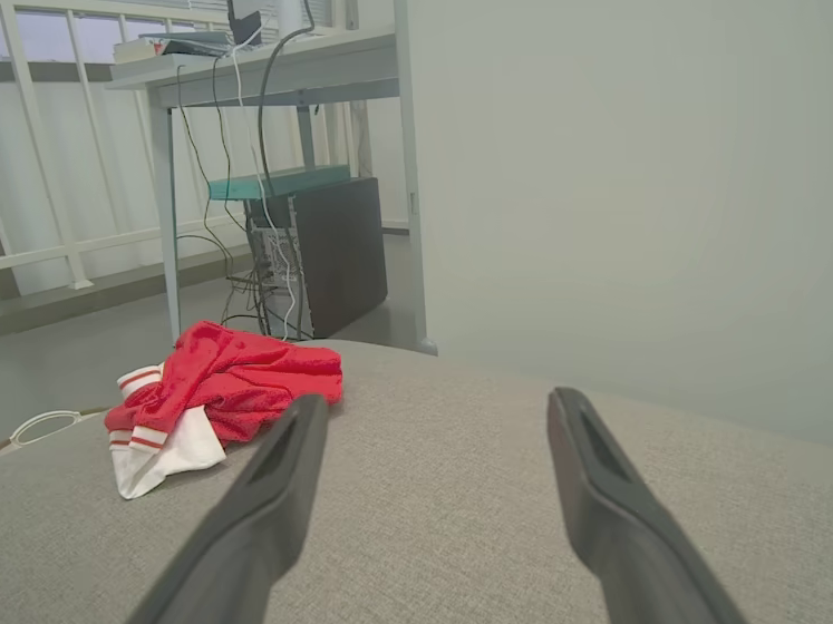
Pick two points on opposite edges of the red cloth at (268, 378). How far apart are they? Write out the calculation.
True size ≈ 15.2 cm
Endpoints: (145, 385), (341, 375)
Size in pixels = sqrt((341 - 145)^2 + (385 - 375)^2) = 196 px
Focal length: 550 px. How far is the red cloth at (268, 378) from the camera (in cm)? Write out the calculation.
Depth = focal length * true size / size in pixels = 550 * 15.2 / 196 = 42.7 cm
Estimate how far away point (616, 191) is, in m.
0.716
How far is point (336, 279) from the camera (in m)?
1.804
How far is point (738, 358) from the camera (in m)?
0.693
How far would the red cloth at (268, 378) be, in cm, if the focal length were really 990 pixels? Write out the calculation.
Depth = focal length * true size / size in pixels = 990 * 15.2 / 196 = 76.8 cm
